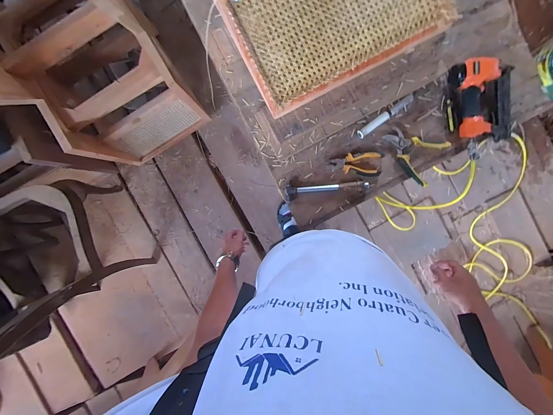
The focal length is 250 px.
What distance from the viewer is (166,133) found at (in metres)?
1.294

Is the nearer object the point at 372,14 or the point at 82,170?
the point at 372,14

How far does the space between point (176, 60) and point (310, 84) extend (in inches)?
51.08

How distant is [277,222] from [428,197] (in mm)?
917

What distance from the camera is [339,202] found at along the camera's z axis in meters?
0.736

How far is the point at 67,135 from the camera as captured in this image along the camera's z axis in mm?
916

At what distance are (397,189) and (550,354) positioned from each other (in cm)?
132.6

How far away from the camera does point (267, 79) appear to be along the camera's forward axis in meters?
0.610

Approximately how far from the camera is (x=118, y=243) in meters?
1.346

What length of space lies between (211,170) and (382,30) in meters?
1.053

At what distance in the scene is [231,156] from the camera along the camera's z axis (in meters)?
1.425

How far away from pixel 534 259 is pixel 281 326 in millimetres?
1965

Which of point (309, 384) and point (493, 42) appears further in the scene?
point (493, 42)

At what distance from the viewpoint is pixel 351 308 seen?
27.6cm

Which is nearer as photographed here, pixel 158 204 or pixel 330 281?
pixel 330 281

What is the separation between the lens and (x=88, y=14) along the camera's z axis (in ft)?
2.725

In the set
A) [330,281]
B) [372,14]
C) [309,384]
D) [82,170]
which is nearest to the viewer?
[309,384]

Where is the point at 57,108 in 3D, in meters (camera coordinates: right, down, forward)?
(-0.837, -0.379, 0.952)

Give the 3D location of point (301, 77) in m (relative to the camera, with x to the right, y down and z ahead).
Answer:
(0.062, -0.319, 0.611)

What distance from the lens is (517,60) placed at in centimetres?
69.3

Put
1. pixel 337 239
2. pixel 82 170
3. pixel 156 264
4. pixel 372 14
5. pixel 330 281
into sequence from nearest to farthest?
pixel 330 281
pixel 337 239
pixel 372 14
pixel 82 170
pixel 156 264

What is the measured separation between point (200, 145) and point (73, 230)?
71.9 centimetres

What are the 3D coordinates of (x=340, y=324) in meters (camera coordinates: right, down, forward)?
(0.067, 0.122, 0.260)
